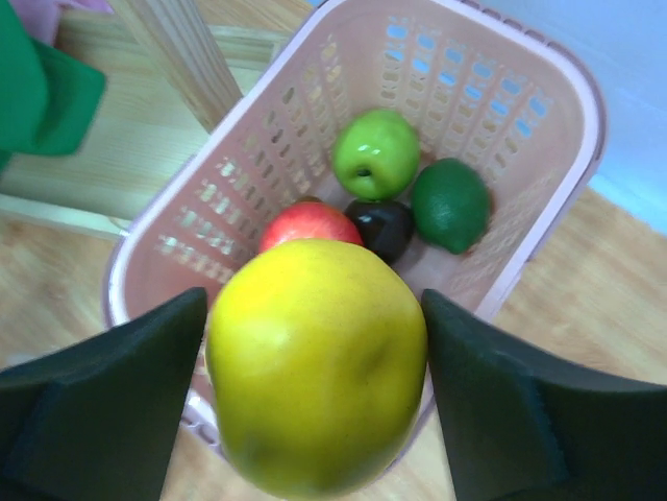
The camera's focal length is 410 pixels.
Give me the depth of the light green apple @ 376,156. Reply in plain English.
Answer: Maybe 0.342 m.
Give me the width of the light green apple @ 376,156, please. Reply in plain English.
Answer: Something like 0.078 m.
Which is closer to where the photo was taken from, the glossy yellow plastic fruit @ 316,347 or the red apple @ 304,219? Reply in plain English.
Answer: The glossy yellow plastic fruit, I think.
